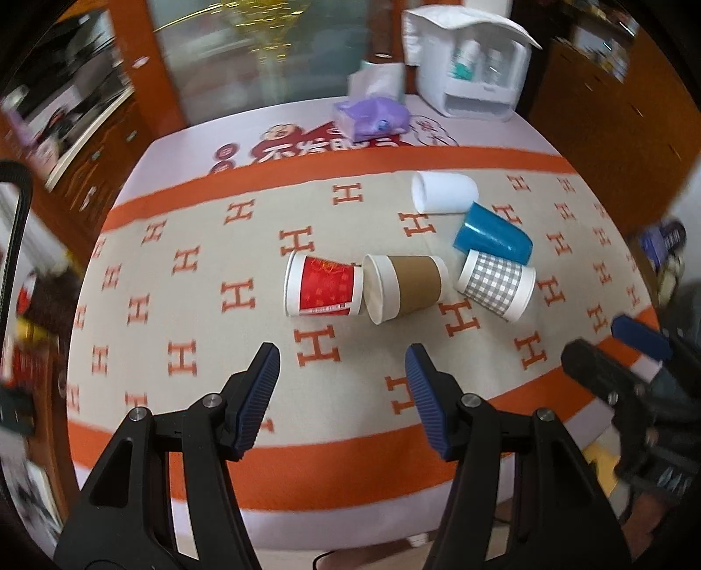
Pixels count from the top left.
Q1. Locate the H-patterned cloth and estimate the distance from the camera (cm).
A1. (189, 263), 36 cm

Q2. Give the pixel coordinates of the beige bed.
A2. not found

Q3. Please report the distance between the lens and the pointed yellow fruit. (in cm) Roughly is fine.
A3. not in view

Q4. Which has the lower depth value, the brown-sleeved white paper cup or the spot at (288, 162)?
A4. the brown-sleeved white paper cup

